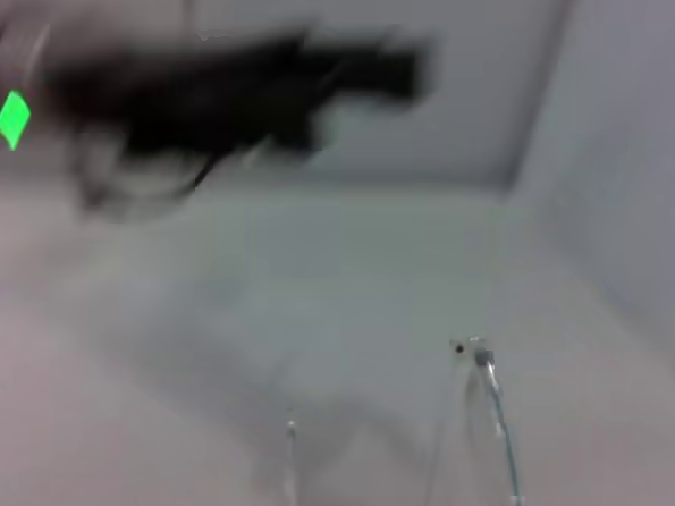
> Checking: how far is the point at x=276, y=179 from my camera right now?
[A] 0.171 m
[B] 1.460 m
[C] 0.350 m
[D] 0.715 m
[D]
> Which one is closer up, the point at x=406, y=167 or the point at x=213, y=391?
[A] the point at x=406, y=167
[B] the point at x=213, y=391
[B]
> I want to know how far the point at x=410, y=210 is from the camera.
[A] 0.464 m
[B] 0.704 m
[B]
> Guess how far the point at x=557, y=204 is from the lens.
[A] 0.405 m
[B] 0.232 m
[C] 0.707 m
[C]
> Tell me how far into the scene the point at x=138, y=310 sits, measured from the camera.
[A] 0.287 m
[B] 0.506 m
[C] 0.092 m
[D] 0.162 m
[B]
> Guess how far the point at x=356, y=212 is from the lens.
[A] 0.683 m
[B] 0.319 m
[A]
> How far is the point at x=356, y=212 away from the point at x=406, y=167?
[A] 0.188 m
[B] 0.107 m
[B]
